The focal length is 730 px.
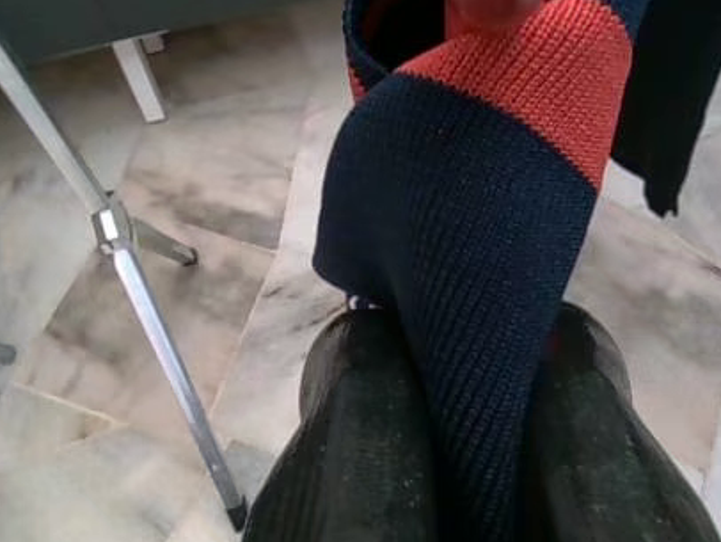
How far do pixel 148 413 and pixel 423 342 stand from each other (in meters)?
0.959

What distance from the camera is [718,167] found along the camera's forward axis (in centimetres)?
110.7

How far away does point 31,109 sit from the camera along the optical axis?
0.648 meters

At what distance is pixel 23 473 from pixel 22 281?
1.137 feet

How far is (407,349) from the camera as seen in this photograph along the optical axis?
2.79 inches

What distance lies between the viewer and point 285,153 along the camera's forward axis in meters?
1.268

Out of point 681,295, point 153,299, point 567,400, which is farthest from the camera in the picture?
point 681,295

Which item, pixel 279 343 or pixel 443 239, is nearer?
pixel 443 239

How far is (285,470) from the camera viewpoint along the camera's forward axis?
0.199 feet

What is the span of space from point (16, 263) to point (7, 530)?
0.462 metres

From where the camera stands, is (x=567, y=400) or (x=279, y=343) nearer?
(x=567, y=400)

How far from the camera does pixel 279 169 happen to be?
124.6 cm

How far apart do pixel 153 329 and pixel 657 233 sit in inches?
28.48

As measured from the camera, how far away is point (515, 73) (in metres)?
0.065

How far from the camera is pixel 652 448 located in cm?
5.9

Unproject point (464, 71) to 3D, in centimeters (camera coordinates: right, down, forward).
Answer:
(1.0, -1.8, 6.6)

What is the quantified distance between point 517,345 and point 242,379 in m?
0.940

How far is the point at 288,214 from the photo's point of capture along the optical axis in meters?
1.172

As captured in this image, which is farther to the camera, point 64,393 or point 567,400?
point 64,393

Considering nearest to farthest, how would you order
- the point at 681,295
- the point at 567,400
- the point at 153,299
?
the point at 567,400 → the point at 153,299 → the point at 681,295

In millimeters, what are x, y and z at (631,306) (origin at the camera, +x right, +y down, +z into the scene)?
(374, 49, 963)

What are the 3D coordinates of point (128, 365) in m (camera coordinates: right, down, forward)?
(-0.326, 0.133, 1.021)

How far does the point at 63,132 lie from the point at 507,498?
70.7 centimetres
